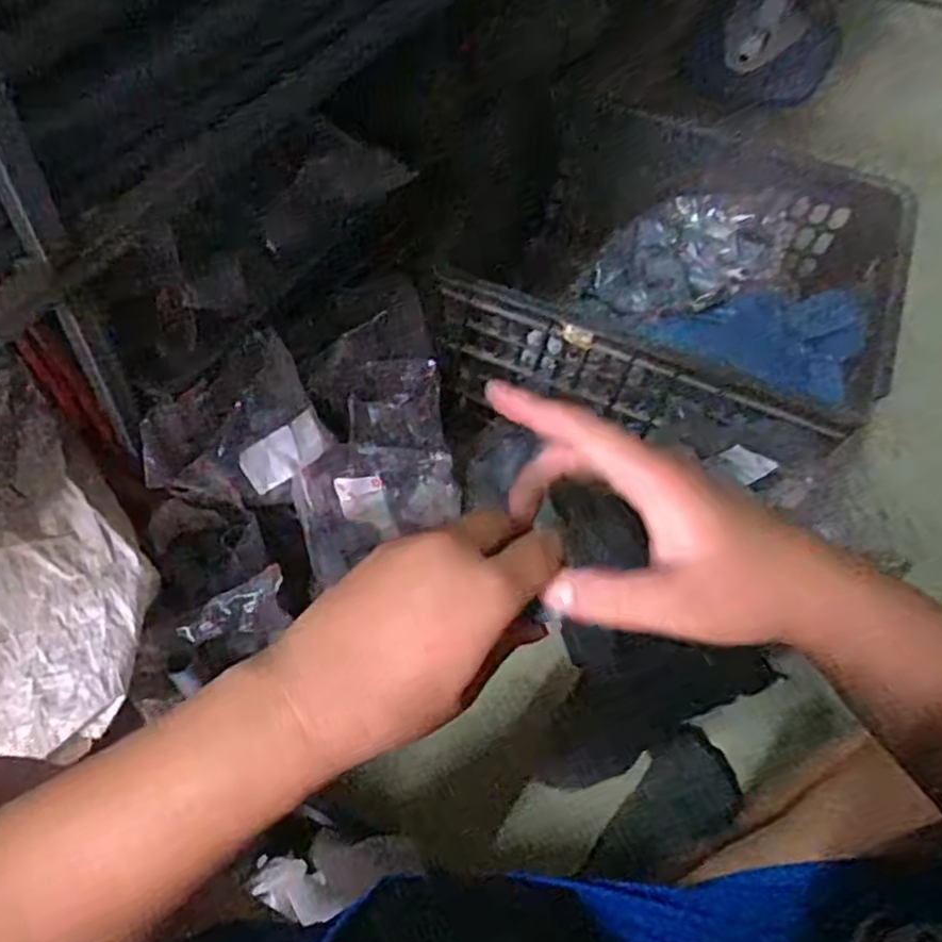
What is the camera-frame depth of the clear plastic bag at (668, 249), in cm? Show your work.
Edges: (577, 281), (782, 246)
Actual span across the line of sight: about 26.1 cm
Span in pixels = sqrt((782 - 577)^2 + (281 - 246)^2) = 208 px
Focal length: about 770 px
Distance from the camera = focal length * actual span / span in pixels = 770 * 26.1 / 208 = 96.6 cm
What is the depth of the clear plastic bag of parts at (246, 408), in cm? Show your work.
Edges: (148, 485), (299, 373)
Actual span across the line of sight: about 18.1 cm
Span in pixels = sqrt((299 - 148)^2 + (485 - 373)^2) = 188 px
Distance from the camera = focal length * actual span / span in pixels = 770 * 18.1 / 188 = 74.1 cm
